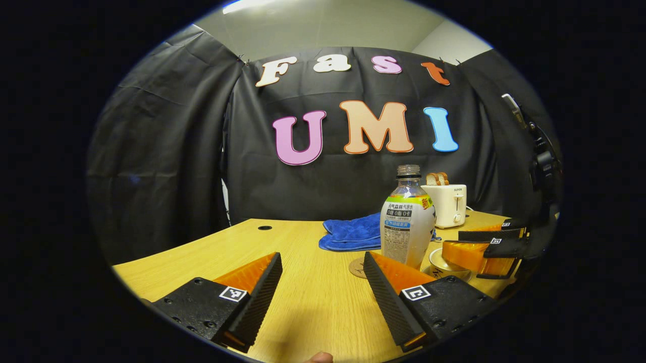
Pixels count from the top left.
Which one's further back, the spot at (336, 250) or the desk located at (303, 282)?
spot at (336, 250)

Distance, the spot at (371, 185) to the desk located at (303, 282)? Use meters.
0.597

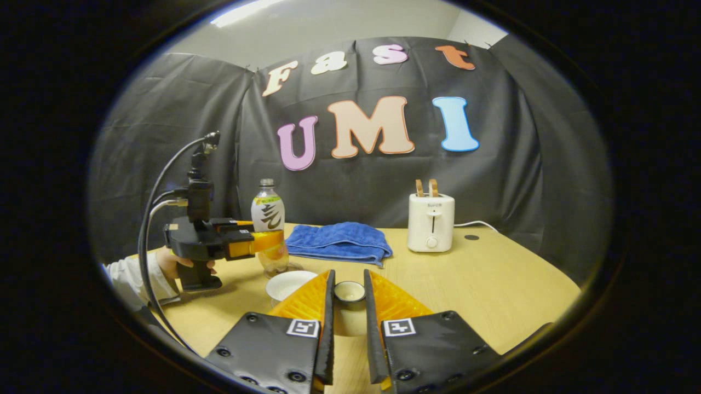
Which one's further back, the saucer located at (287, 284) or the blue cloth located at (339, 241)?
blue cloth

Distance, the white toaster located at (431, 221) to the saucer located at (287, 284)? Use meters.
0.364

